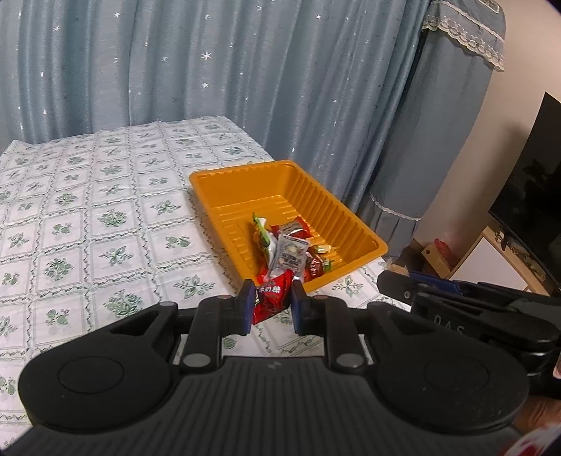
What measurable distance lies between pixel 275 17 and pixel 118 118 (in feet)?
2.124

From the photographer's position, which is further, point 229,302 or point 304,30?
point 304,30

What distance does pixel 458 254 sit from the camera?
1.339 meters

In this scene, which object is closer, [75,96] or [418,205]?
[75,96]

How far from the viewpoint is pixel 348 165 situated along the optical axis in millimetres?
1378

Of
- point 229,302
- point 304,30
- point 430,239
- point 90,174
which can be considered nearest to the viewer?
point 229,302

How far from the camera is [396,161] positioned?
119.2 centimetres

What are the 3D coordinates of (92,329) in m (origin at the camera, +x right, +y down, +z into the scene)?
(-0.221, 0.131, 0.245)

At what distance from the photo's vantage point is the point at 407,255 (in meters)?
1.559

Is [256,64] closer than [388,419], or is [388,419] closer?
[388,419]

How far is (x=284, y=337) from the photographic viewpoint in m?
0.297

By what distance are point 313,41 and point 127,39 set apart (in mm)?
639

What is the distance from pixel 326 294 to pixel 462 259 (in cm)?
118.1

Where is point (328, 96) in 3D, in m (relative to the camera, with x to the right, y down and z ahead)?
(0.256, -0.590, 1.119)

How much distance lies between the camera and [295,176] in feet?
1.634

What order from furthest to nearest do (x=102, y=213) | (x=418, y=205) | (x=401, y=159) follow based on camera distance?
(x=418, y=205), (x=401, y=159), (x=102, y=213)

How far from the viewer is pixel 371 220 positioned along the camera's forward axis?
1403mm

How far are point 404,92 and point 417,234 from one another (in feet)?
2.955

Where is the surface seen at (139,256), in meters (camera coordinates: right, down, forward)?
(-0.198, 0.050, 0.349)

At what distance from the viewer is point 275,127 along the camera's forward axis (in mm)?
1055

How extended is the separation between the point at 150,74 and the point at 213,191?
0.549 metres

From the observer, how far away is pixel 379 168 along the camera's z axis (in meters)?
1.370

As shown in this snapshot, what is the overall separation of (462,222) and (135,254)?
1.643 m
